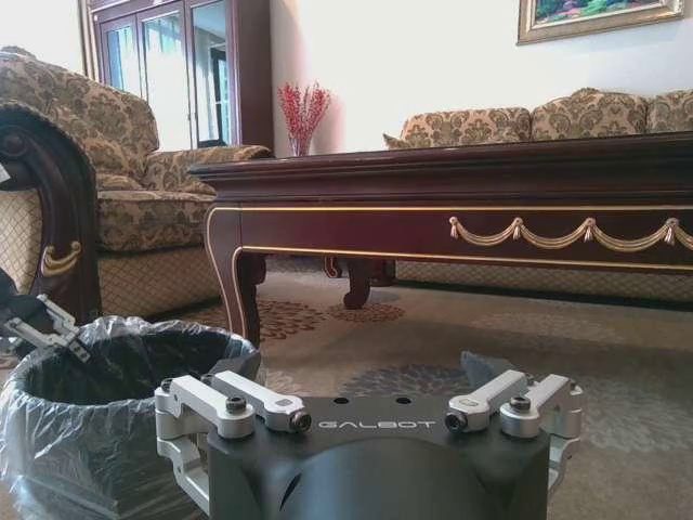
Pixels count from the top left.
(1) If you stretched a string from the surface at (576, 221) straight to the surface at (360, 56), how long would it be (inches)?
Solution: about 106.2 inches
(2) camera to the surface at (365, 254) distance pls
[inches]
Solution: about 34.6 inches
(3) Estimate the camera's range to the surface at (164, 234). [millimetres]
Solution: about 1380 millimetres
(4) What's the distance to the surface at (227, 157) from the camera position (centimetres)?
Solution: about 177.3 centimetres
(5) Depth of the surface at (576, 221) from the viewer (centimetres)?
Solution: about 69.6 centimetres
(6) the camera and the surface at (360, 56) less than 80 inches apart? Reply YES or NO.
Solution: NO
